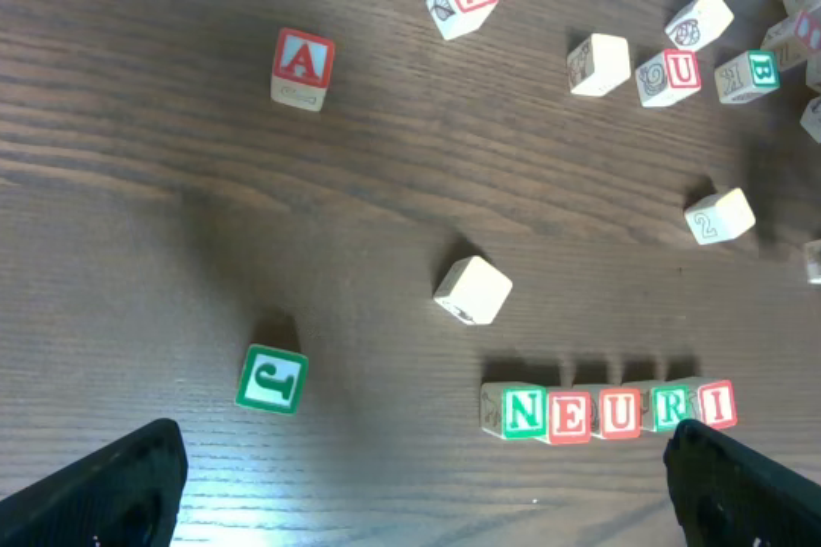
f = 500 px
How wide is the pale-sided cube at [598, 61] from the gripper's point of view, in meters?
approximately 0.042 meters
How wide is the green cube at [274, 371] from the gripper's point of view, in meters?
approximately 0.029 meters
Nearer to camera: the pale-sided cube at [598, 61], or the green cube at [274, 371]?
the green cube
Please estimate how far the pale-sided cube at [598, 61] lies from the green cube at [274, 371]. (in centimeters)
approximately 28.7 centimeters
